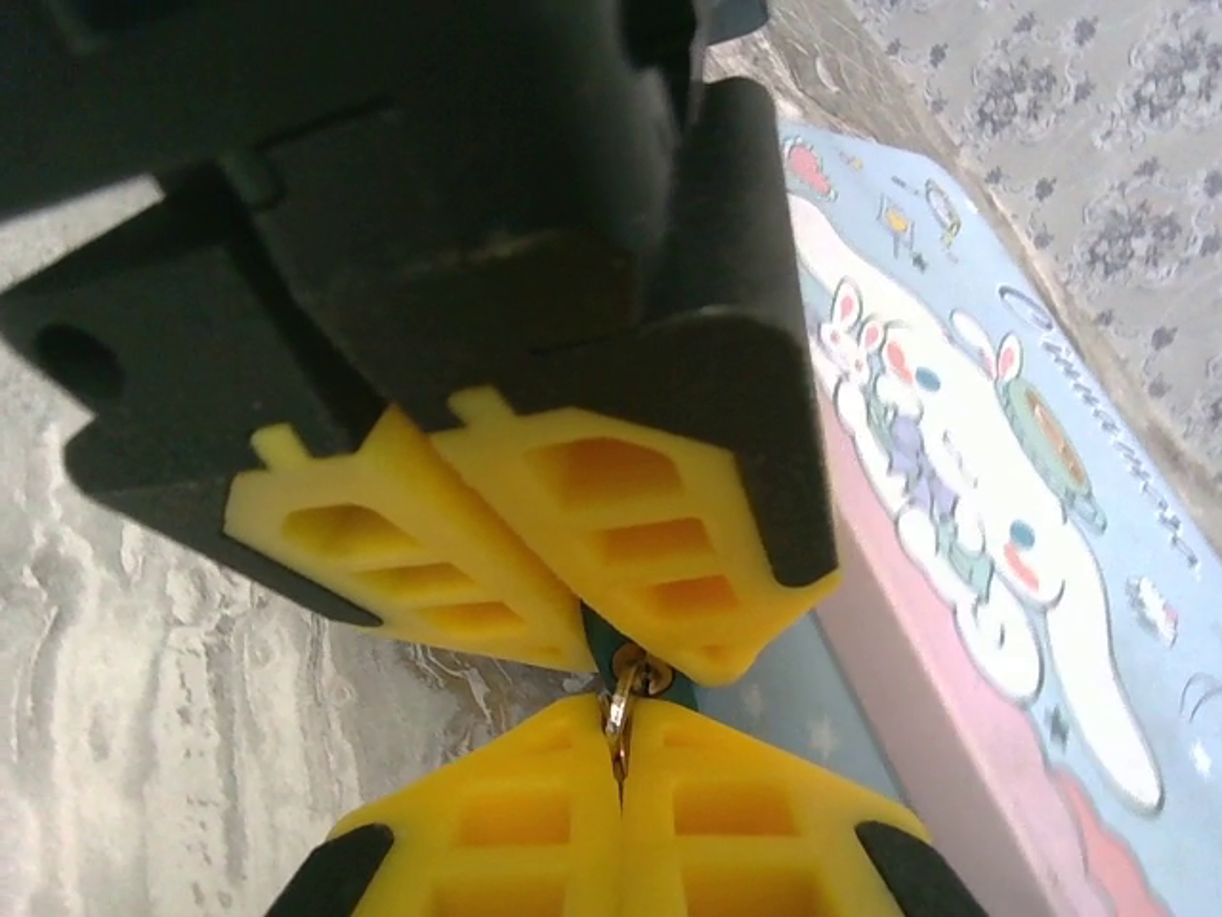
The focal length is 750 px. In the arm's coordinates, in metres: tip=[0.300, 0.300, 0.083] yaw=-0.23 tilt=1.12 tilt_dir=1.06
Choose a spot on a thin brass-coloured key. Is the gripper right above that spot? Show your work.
Thin brass-coloured key: pixel (617, 726)
Going straight down, the gripper lands at: (622, 741)
Offset right in the picture ≈ -0.006 m
Offset up in the picture ≈ -0.001 m
Picture right, in the arm's axes = (cos(yaw), sin(yaw)) = (cos(-0.23), sin(-0.23)) = (0.974, -0.228)
Picture up, in the arm's axes = (-sin(yaw), cos(yaw)) = (0.228, 0.974)
Move = offset right * picture right + offset up * picture up = -0.006 * (0.974, -0.228) + (-0.001) * (0.228, 0.974) = (-0.006, 0.000) m
Target = tip + move = (0.300, 0.300) + (-0.006, 0.000) = (0.294, 0.300) m
Length of the move = sqrt((-0.006)^2 + 0.000^2) = 0.006 m
Lined up (within 0.02 m)? 0.006 < 0.02, so yes
